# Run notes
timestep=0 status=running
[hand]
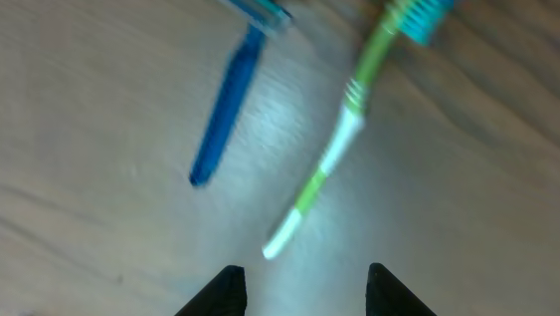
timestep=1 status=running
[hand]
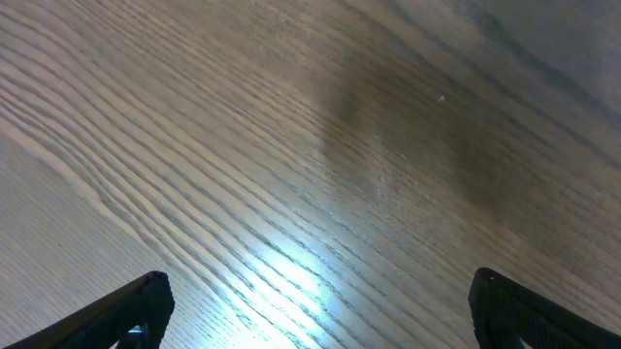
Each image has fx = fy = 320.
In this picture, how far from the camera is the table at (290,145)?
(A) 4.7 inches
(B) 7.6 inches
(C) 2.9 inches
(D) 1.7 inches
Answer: B
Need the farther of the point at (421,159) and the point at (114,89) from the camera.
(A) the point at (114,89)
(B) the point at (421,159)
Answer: A
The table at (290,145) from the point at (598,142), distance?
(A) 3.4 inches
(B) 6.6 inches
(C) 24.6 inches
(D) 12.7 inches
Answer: B
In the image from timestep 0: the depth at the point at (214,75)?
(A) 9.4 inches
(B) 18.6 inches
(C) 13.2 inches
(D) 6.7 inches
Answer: D
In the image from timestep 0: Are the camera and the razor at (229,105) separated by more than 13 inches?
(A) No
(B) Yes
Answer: A
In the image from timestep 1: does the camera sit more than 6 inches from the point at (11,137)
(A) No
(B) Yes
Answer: B
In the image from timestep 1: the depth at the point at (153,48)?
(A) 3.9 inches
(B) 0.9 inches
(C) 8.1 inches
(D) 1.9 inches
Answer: C
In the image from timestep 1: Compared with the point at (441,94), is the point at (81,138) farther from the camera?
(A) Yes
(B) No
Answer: A
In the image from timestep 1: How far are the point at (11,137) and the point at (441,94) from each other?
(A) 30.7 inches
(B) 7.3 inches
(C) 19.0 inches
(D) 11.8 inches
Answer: D
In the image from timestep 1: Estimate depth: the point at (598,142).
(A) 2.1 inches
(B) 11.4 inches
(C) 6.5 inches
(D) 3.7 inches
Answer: C
